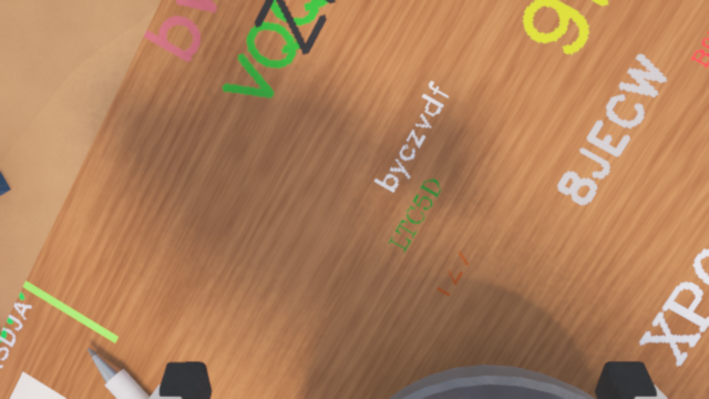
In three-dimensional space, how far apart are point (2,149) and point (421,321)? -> 0.201 meters
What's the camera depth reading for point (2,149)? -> 0.271 meters
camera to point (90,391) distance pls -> 0.277 meters
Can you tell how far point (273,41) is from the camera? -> 0.251 meters
